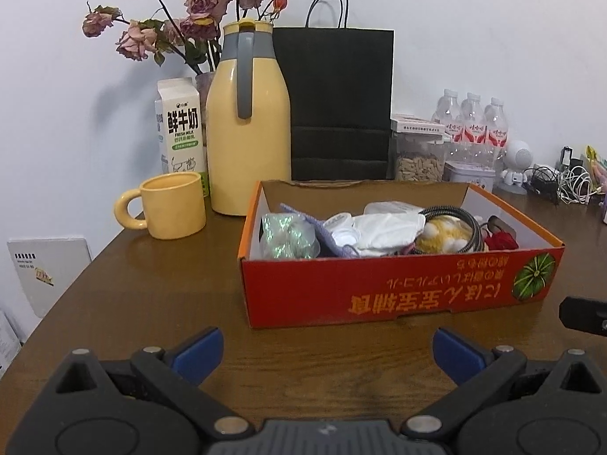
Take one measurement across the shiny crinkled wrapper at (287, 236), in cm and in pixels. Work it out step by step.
Real span ≈ 5.3 cm
Opposite edges: (260, 236), (316, 236)
Span in the image = 316 − 260 = 56 px
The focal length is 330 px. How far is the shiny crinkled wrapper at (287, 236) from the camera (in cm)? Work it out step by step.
Depth = focal length × real span / span in the image = 330 × 5.3 / 56 = 31.2 cm
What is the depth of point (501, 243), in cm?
34.0
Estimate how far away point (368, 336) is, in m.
0.276
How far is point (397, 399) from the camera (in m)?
0.215
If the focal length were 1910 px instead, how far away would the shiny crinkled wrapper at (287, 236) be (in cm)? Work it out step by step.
Depth = focal length × real span / span in the image = 1910 × 5.3 / 56 = 180.8 cm
